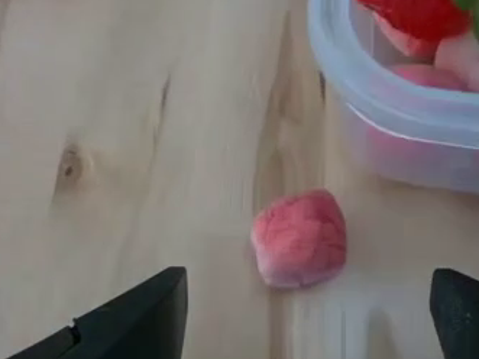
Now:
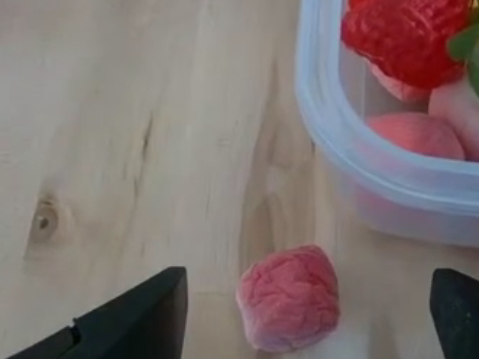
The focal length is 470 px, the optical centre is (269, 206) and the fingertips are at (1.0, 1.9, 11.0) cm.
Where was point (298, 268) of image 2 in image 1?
[308, 207]
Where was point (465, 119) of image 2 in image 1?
[469, 68]
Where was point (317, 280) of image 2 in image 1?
[326, 218]
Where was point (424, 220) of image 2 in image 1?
[430, 166]
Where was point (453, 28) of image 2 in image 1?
out of view
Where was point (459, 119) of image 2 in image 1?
[463, 69]
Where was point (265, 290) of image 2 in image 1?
[278, 227]
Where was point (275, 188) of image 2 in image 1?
[287, 140]
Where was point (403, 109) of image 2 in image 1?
[409, 61]
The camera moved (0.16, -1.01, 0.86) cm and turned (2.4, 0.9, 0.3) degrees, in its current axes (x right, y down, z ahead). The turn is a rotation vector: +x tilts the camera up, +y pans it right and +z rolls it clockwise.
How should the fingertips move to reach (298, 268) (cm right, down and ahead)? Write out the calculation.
Same point in image 1: (308, 207)
Lens distortion: small
Corrected for the turn = (308, 207) rotated by (-2.4, -0.9, -0.3) degrees = (301, 227)
Parallax in y = 227 - 268 = -41 px
Pixels from centre = 227 - 206 = 21 px
Depth = (focal length · move down - pixels from centre · move ahead) / parallax = (470 · (-1.01) - 21 · 0.86) / (-41) = (-474.7 - 18.06) / (-41) = -492.76 / (-41) = 12.0 cm
Right of the camera = (x - centre x) · depth / focal length = (298 - 269) · 12.0 / 470 = 0.7 cm
Down from the camera = (y - centre y) · depth / focal length = (268 - 206) · 12.0 / 470 = 1.6 cm
From the fingertips = (right, down, depth) - fingertips = (0.7, 1.6, 12.0) - (1.0, 1.9, 11.0) = (-0.3, -0.3, 1.0) cm
If I closed now, would that point be between the fingertips? maybe
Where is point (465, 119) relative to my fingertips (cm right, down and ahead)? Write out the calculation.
Same point in image 1: (469, 68)
Lens distortion: small
Corrected for the turn = (469, 68) rotated by (-2.4, -0.9, -0.3) degrees = (457, 89)
Parallax in y = 89 - 119 = -30 px
Pixels from centre = 89 - 206 = -117 px
Depth = (focal length · move down - pixels from centre · move ahead) / parallax = (470 · (-1.01) - (-117) · 0.86) / (-30) = (-474.7 - (-100.62)) / (-30) = -374.08 / (-30) = 12.5 cm
Right of the camera = (x - centre x) · depth / focal length = (465 - 269) · 12.5 / 470 = 5.2 cm
Down from the camera = (y - centre y) · depth / focal length = (119 - 206) · 12.5 / 470 = -2.3 cm
From the fingertips = (right, down, depth) - fingertips = (5.2, -2.3, 12.5) - (1.0, 1.9, 11.0) = (4.2, -4.2, 1.5) cm
If I closed now, would that point be between the fingertips? no
